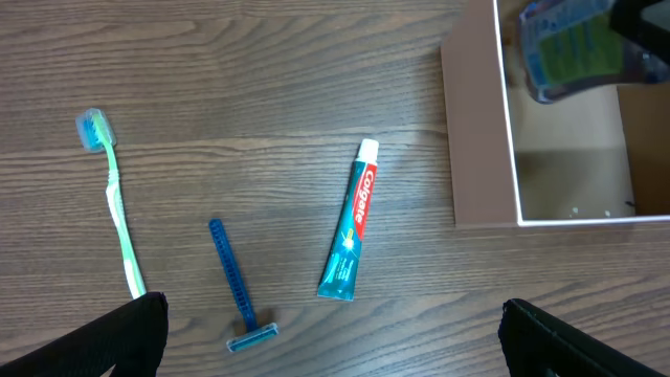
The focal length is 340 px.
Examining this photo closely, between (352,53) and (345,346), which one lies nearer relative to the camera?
(345,346)

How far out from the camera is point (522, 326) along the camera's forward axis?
8.5cm

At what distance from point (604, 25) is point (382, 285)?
248 millimetres

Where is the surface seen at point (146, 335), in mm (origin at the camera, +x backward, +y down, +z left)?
(-83, 36, 47)

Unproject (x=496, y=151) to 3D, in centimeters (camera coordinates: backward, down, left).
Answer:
(-24.1, -2.7, -11.4)

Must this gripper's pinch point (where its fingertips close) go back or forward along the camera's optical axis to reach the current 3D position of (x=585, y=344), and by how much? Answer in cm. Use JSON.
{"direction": "back", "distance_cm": 2.7}

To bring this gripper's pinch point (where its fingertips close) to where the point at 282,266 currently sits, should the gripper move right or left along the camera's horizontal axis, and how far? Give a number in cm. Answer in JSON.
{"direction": "left", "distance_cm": 4.8}

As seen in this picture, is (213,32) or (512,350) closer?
(512,350)

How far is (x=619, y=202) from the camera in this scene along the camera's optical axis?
1.091 feet

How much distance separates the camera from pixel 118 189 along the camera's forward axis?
0.307 m

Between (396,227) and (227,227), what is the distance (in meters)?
0.156

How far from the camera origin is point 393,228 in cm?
32.0

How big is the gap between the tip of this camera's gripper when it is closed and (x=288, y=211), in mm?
226

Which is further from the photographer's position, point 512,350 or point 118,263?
point 118,263

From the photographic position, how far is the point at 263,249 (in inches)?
12.26

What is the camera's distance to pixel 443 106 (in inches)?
13.30

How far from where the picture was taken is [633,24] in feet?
0.617

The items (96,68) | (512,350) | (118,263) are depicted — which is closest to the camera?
(512,350)

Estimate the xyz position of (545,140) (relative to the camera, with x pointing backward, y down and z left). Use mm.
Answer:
(-337, -49, -209)

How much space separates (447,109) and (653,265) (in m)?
0.252

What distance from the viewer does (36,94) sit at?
31.8 centimetres

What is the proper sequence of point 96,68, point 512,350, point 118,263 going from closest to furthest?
point 512,350 → point 118,263 → point 96,68

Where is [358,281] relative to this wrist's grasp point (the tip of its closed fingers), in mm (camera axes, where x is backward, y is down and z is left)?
(-217, 50, -21)

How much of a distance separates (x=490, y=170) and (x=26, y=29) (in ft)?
1.449

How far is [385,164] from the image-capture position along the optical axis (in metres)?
0.327

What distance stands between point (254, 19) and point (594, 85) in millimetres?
299

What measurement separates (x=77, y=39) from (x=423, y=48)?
1.116ft
